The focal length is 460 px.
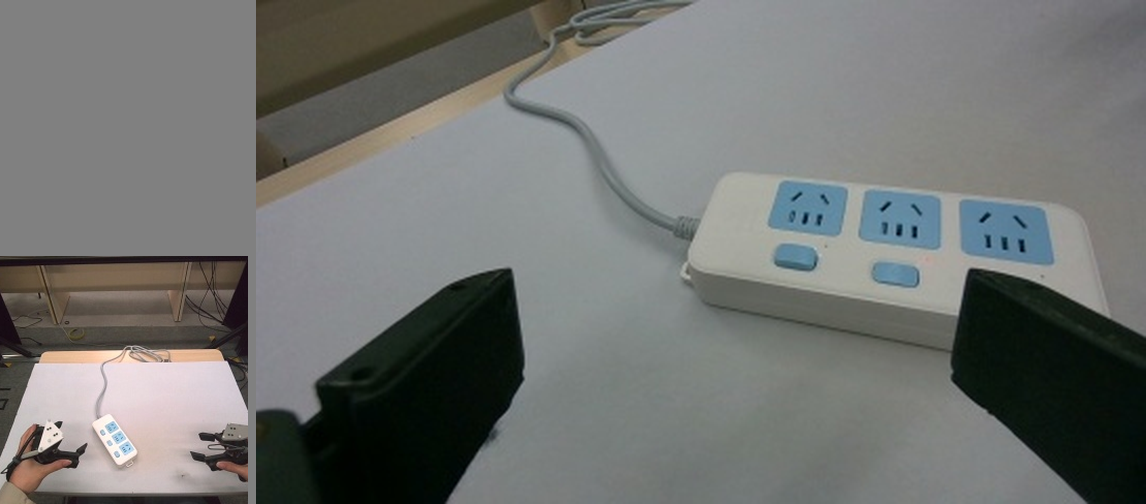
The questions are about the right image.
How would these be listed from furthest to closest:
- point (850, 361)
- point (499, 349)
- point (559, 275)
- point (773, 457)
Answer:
point (559, 275)
point (850, 361)
point (773, 457)
point (499, 349)

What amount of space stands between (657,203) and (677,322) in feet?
0.30

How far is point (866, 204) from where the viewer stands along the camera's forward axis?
221 mm

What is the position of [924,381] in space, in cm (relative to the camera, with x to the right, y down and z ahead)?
(9.3, 5.4, 19.0)

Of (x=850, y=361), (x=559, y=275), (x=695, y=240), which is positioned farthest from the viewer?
(x=559, y=275)

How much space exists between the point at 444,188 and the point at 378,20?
1223 mm

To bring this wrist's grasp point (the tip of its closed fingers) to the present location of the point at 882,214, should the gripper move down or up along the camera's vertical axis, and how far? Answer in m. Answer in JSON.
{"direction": "up", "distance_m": 0.025}

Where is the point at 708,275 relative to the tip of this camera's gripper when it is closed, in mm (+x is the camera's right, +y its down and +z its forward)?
(-6, 4, 99)

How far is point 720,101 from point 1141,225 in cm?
26.0

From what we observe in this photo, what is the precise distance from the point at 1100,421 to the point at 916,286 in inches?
5.09

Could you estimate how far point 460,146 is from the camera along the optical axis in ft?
1.20

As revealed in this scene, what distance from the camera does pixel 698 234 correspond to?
0.23 metres

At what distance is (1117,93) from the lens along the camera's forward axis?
290mm

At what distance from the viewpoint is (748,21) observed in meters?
0.44

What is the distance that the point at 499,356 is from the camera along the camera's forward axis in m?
0.08

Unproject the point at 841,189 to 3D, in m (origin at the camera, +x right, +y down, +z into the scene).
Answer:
(0.070, -0.032, 0.231)

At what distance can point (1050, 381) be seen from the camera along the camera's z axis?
71 mm

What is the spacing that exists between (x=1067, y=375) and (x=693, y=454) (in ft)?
0.47

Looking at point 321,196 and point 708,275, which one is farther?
point 321,196

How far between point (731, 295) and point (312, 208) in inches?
13.09

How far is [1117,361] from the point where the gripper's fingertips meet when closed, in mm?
71

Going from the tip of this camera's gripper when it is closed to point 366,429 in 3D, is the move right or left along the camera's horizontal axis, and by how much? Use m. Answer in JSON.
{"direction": "left", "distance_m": 0.050}

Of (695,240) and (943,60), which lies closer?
(695,240)

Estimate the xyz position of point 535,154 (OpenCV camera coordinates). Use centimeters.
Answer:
(-12.3, -7.3, 34.0)

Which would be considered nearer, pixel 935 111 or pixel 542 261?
pixel 542 261

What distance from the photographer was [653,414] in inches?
7.80

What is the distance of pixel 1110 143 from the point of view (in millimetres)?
262
